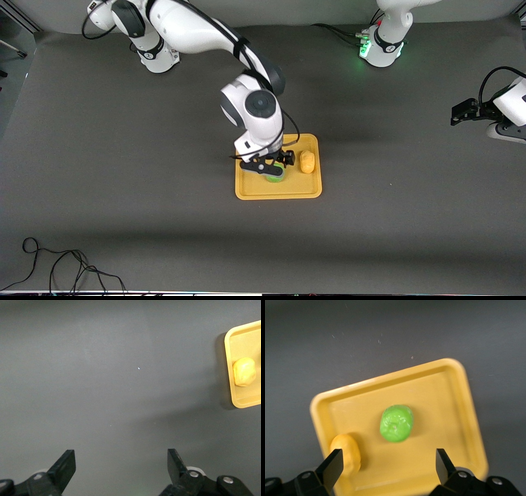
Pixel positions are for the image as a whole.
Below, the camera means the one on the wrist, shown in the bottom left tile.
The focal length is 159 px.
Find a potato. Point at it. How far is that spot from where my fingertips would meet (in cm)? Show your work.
Where the fingertips would meet: pixel (122, 459), depth ≈ 16.4 cm
Potato: pixel (244, 371), depth ≈ 48.7 cm
Forward = object depth - fingertip depth = 48.7 - 16.4 = 32.3 cm
Right of the fingertips ≈ 36.2 cm
Down from the fingertips ≈ -15.0 cm
Distance = sqrt(forward^2 + right^2 + down^2) = sqrt(32.3^2 + 36.2^2 + (-15.0)^2) = 50.8 cm
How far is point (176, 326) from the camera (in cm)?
50.2
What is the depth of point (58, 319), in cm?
49.6
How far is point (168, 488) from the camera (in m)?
0.085
